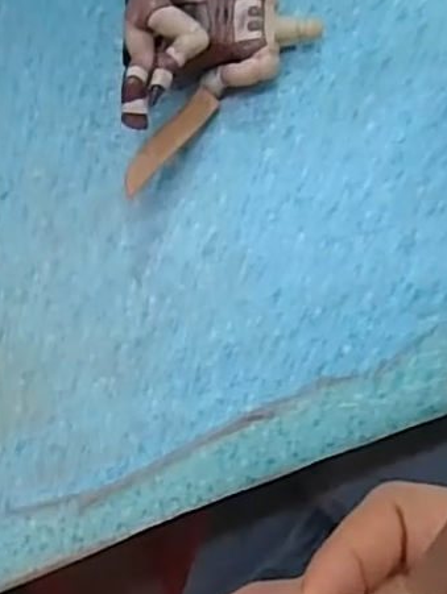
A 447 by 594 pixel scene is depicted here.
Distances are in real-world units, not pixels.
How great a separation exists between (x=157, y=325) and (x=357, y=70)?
0.102 metres

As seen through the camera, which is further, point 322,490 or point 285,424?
point 322,490

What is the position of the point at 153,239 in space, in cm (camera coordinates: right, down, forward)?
(-2.3, -1.9, 25.2)

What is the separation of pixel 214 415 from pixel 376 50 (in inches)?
4.92

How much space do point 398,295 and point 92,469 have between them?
0.363 feet

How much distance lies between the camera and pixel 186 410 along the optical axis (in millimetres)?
249

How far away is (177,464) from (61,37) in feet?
0.475

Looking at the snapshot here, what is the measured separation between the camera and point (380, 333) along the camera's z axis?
0.246 meters

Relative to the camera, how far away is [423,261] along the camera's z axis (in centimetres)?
24.6

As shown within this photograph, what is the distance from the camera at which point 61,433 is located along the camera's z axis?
25.1 centimetres

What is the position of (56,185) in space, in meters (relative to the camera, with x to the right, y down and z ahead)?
(-0.055, -0.037, 0.256)

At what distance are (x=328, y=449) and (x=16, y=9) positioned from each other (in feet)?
0.580

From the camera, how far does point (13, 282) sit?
0.836 ft

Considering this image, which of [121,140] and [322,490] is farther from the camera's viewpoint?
[322,490]

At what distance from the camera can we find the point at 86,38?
0.843ft

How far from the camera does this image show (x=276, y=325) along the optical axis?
249 mm

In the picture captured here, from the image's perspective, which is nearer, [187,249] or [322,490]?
[187,249]

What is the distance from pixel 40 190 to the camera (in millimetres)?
256

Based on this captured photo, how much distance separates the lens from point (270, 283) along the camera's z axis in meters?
0.249

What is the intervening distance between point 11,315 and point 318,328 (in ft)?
0.327

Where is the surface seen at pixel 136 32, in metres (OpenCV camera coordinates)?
(-0.026, -0.078, 0.230)
